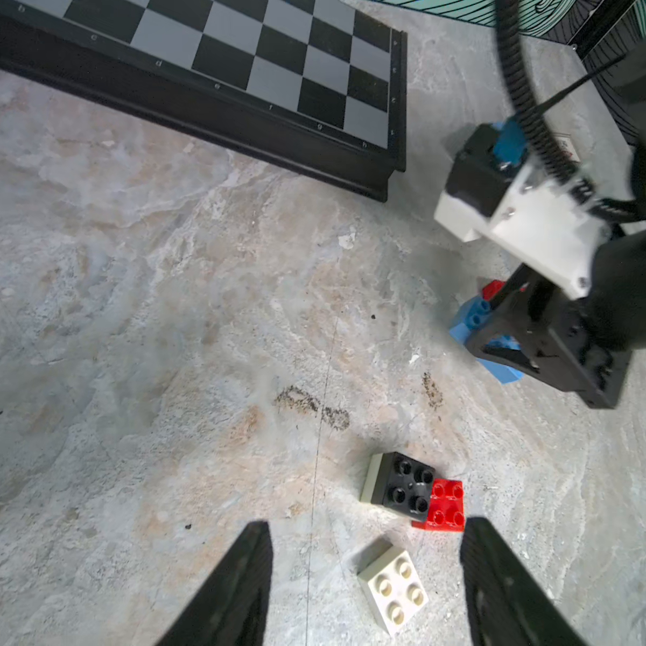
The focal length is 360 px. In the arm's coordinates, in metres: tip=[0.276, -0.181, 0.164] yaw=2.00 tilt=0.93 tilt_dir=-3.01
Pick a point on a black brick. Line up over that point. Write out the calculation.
Black brick: pixel (406, 484)
Where the gripper would land: (276, 511)
Gap right in the image ~ 0.075 m
Gap up in the image ~ 0.014 m
Image right, in the arm's axes = (cos(yaw), sin(yaw)) = (cos(2.00), sin(2.00)) = (-0.416, 0.909)
Image up, in the arm's axes = (-sin(yaw), cos(yaw)) = (-0.909, -0.416)
Move = gap right * image right + gap up * image up = 0.075 * (-0.416, 0.909) + 0.014 * (-0.909, -0.416) = (-0.044, 0.062) m
Target = tip + move = (0.276, -0.181) + (-0.044, 0.062) = (0.232, -0.119) m
Distance to move = sqrt((-0.044)**2 + 0.062**2) = 0.076 m
Lined up before moving (within 0.02 m)? 0.076 >= 0.02, so no
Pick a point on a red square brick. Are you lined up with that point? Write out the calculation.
Red square brick: pixel (443, 504)
Where the gripper would land: (276, 511)
Gap right in the image ~ 0.113 m
Gap up in the image ~ 0.003 m
Image right, in the arm's axes = (cos(yaw), sin(yaw)) = (cos(2.00), sin(2.00)) = (-0.416, 0.909)
Image up, in the arm's axes = (-sin(yaw), cos(yaw)) = (-0.909, -0.416)
Move = gap right * image right + gap up * image up = 0.113 * (-0.416, 0.909) + 0.003 * (-0.909, -0.416) = (-0.050, 0.101) m
Target = tip + move = (0.276, -0.181) + (-0.050, 0.101) = (0.226, -0.080) m
Distance to move = sqrt((-0.050)**2 + 0.101**2) = 0.113 m
Lined up (within 0.02 m)? 0.113 >= 0.02, so no
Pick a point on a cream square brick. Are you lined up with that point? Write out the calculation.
Cream square brick: pixel (393, 589)
Where the gripper would land: (276, 511)
Gap right in the image ~ 0.072 m
Gap up in the image ~ -0.040 m
Image right, in the arm's axes = (cos(yaw), sin(yaw)) = (cos(2.00), sin(2.00)) = (-0.416, 0.909)
Image up, in the arm's axes = (-sin(yaw), cos(yaw)) = (-0.909, -0.416)
Move = gap right * image right + gap up * image up = 0.072 * (-0.416, 0.909) + (-0.040) * (-0.909, -0.416) = (0.006, 0.082) m
Target = tip + move = (0.276, -0.181) + (0.006, 0.082) = (0.282, -0.099) m
Distance to move = sqrt(0.006**2 + 0.082**2) = 0.082 m
Lined up (within 0.02 m)? 0.082 >= 0.02, so no
